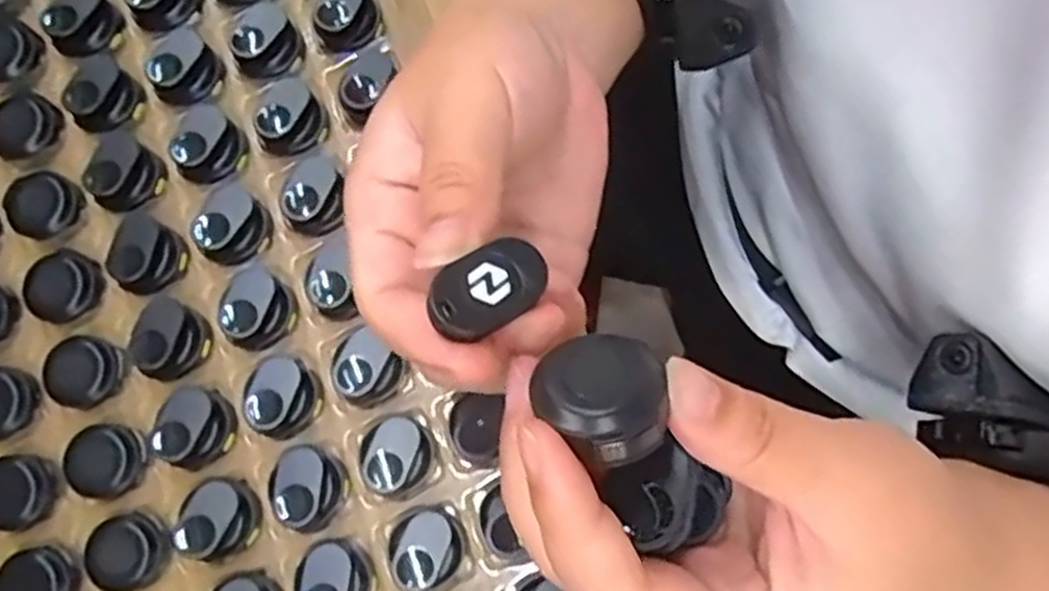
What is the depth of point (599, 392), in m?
0.167
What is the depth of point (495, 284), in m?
0.178
